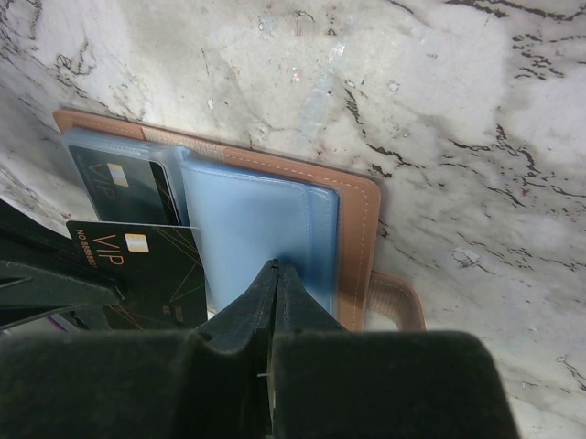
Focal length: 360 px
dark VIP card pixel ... [137, 274]
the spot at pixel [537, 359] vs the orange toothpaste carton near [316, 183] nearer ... No orange toothpaste carton in view.
